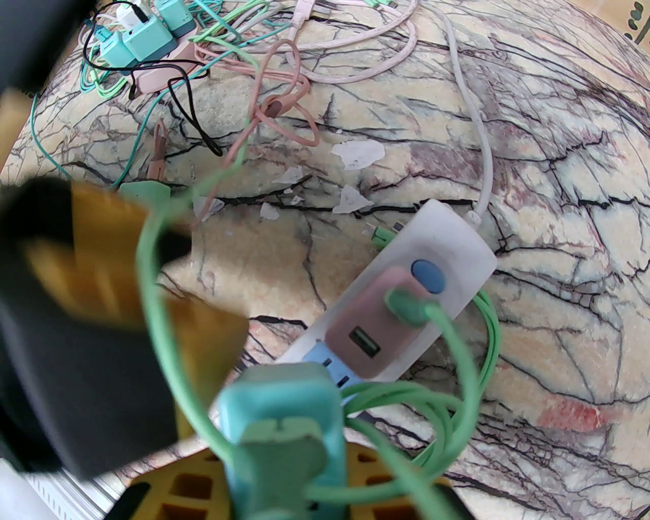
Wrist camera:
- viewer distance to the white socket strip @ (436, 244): 15.6 cm
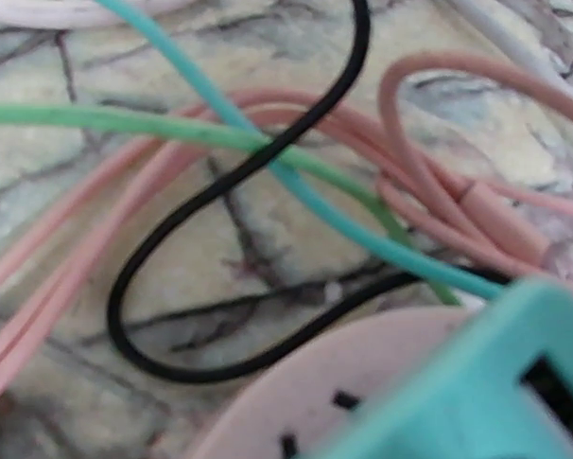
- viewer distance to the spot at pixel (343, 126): 13.9 cm
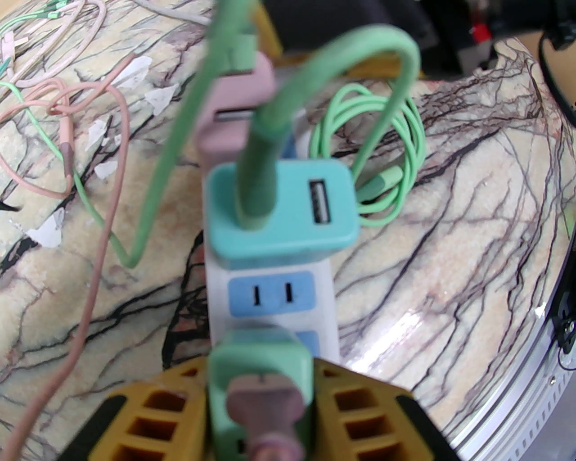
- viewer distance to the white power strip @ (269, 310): 9.2 cm
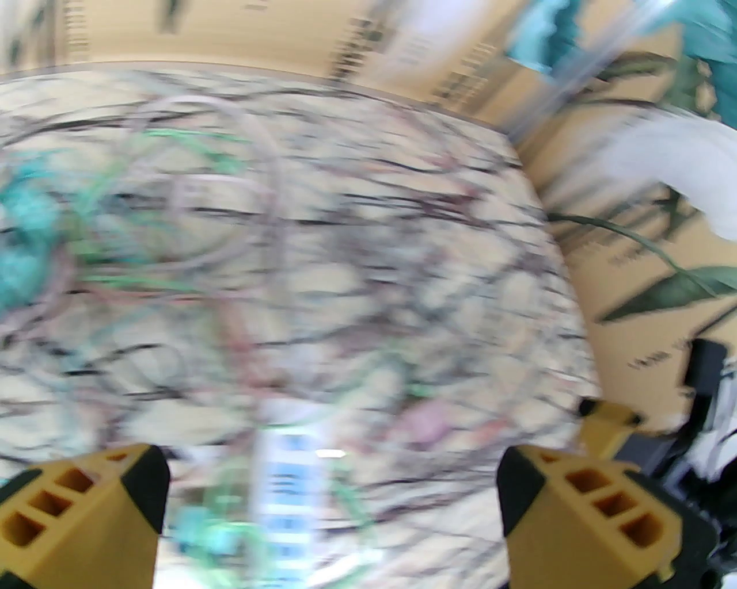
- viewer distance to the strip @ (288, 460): 26.3 cm
